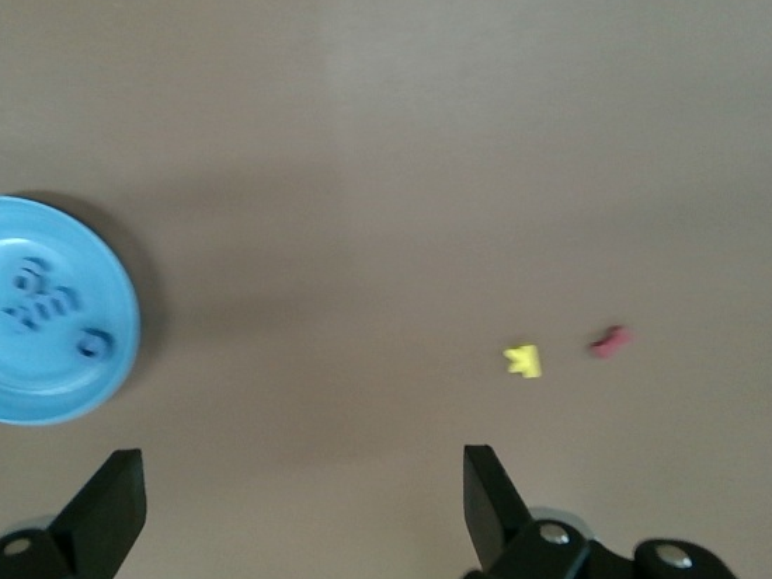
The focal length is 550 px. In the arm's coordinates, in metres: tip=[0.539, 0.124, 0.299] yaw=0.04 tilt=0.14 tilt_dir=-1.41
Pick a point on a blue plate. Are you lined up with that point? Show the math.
Blue plate: at (14, 318)
Going straight down, the gripper lands at: (317, 238)
Offset right in the picture ≈ -0.257 m
Offset up in the picture ≈ -0.063 m
Picture right, in the arm's axes = (cos(yaw), sin(yaw)) = (cos(0.04), sin(0.04)) = (0.999, 0.040)
Picture up, in the arm's axes = (-sin(yaw), cos(yaw)) = (-0.040, 0.999)
Move = offset right × picture right + offset up × picture up = -0.257 × (0.999, 0.040) + (-0.063) × (-0.040, 0.999) = (-0.254, -0.073) m
New position = tip + move = (0.539, 0.124) + (-0.254, -0.073) = (0.285, 0.051) m
Length of the move = √((-0.254)² + (-0.073)²) = 0.264 m
Lined up (within 0.02 m)? 0.264 ≥ 0.02, so no
